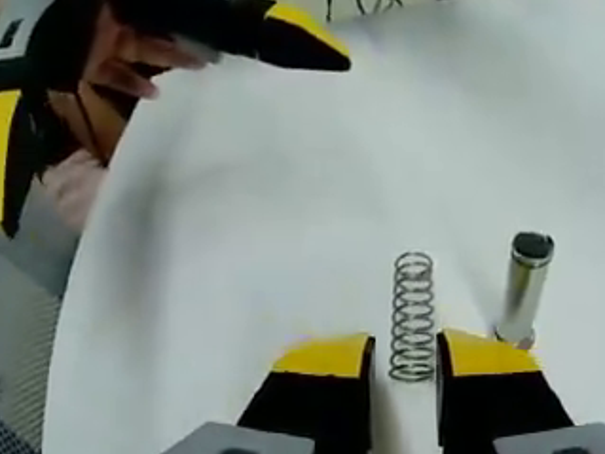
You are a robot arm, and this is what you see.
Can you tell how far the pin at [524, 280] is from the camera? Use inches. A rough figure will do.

4

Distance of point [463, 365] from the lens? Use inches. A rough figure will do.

3

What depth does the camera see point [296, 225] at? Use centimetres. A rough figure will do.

21

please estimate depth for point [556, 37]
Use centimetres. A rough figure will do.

30

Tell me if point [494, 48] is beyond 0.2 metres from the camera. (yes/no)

Yes.

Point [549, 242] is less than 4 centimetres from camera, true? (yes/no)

No.

